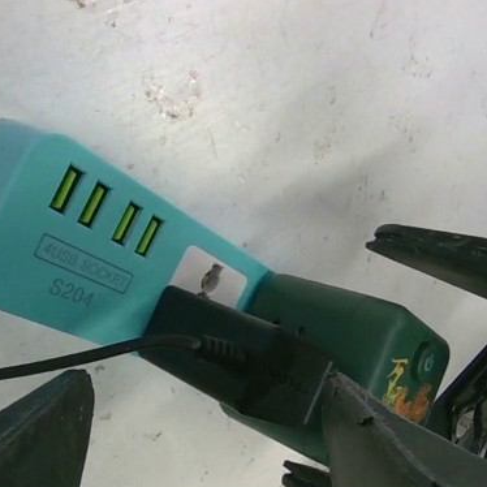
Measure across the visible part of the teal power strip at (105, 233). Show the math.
Physical size ≈ 4.8 cm
Edges: (48, 325), (137, 182)
Size in pixels = √((137 − 48)² + (325 − 182)²) = 168 px
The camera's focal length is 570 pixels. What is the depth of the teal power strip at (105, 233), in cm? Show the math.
Distance = focal length × physical size ÷ size in pixels = 570 × 4.8 ÷ 168 = 16.3 cm
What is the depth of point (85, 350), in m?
0.207
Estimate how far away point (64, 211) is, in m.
0.150
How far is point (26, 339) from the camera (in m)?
0.190
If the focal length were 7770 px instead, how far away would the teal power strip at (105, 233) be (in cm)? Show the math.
Distance = focal length × physical size ÷ size in pixels = 7770 × 4.8 ÷ 168 = 222.0 cm
